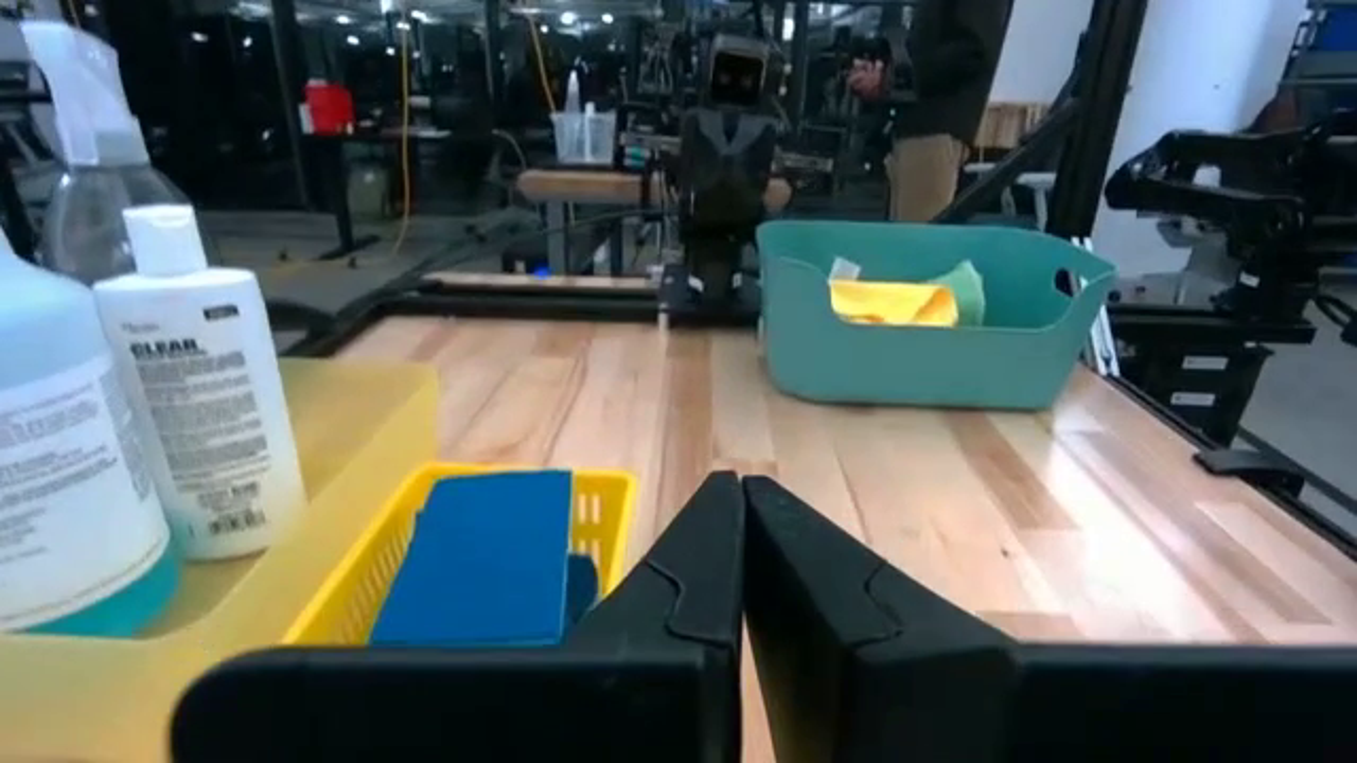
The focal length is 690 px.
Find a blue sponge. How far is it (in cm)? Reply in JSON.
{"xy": [478, 590], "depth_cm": 25.0}
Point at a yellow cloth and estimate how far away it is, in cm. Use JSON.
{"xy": [864, 299], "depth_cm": 60.3}
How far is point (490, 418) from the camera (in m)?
0.536
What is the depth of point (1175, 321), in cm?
73.2
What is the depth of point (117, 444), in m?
0.294
